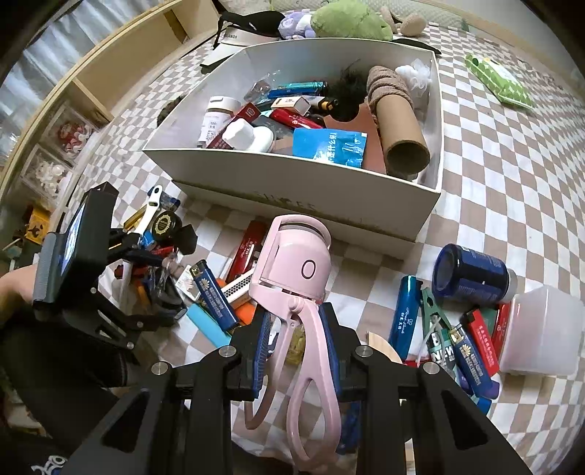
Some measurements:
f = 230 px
The surface at <391, 98> has a depth from the camera of 18.2 centimeters.
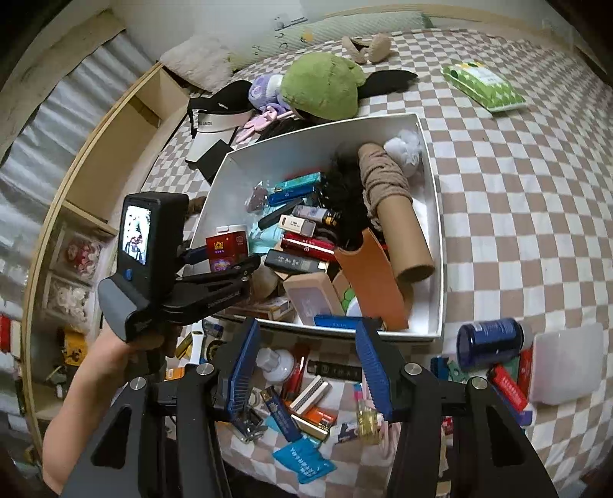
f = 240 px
The surface at <237, 364> has a depth from the camera of 8.4 centimeters.
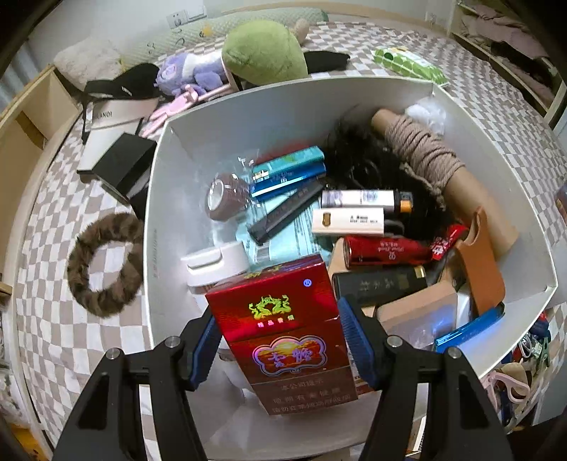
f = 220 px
The surface at <241, 260> has a depth from the camera of 14.8 centimeters.
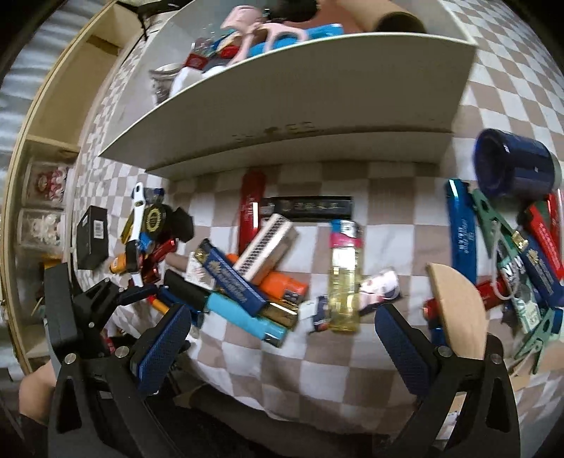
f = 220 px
The surface at <395, 99> has a depth from the camera of 8.1 centimeters.
